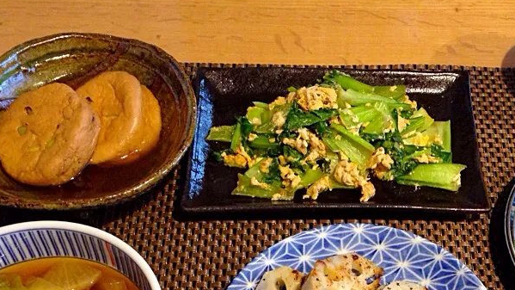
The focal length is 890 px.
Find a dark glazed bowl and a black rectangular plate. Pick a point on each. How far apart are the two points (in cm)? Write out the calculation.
Dark glazed bowl: at (73, 73), depth ~ 58.2 cm
Black rectangular plate: at (276, 82), depth ~ 62.2 cm
Offset across the image ~ 13.0 cm
Depth offset = 62.2 - 58.2 = 4.0 cm
Distance = sqrt(offset across the image**2 + depth offset**2) = sqrt(13.0**2 + 4.0**2) = 13.6 cm
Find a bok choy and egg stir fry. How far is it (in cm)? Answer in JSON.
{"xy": [336, 143], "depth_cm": 58.1}
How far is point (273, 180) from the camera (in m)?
0.573
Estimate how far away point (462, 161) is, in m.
0.585
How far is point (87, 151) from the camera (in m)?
0.536
